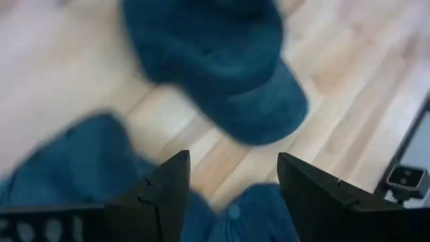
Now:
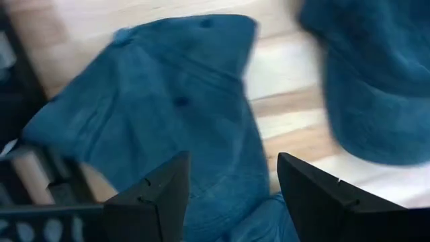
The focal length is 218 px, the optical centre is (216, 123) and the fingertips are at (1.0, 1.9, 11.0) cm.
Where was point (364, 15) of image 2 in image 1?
[184, 58]
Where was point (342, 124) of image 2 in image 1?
[236, 129]
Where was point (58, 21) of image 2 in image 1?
out of view
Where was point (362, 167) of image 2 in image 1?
[274, 148]
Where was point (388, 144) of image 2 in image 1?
[268, 125]
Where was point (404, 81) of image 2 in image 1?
[241, 82]
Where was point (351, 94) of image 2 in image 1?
[221, 107]
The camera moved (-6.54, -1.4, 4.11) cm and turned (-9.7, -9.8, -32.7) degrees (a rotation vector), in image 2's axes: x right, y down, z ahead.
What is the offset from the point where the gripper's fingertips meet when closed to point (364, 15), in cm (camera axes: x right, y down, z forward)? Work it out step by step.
Same point in image 1: (184, 58)
Lens distortion: small
With the camera's turn undone = (184, 58) rotated by (9.7, 9.8, 32.7) degrees = (273, 20)
Parallax in x = 273 − 364 = -91 px
Pixels from centre = 273 − 216 = 57 px
Depth = (focal length × move right − pixels from centre × move ahead) ÷ parallax = (218 × (-6.54) − 57 × 4.11) ÷ (-91) = (-1425.72 − 234.27) ÷ (-91) = -1659.99 ÷ (-91) = 18.2 cm
Right of the camera ≈ 12.5 cm
Down from the camera ≈ -9.1 cm
Offset = (right, down, depth) − fingertips = (12.5, -9.1, 18.2) − (1.0, 1.9, 11.0) = (11.5, -11.0, 7.2) cm
Would closing now pinch that exact spot? no
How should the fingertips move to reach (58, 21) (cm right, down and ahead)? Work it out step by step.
Same point in image 1: out of view, so can't triangulate
Depth ≈ 18.6 cm
Right of the camera ≈ -13.7 cm
Down from the camera ≈ -8.8 cm
Offset = (right, down, depth) − fingertips = (-13.7, -8.8, 18.6) − (1.0, 1.9, 11.0) = (-14.7, -10.7, 7.6) cm
Would closing now pinch that exact spot? no
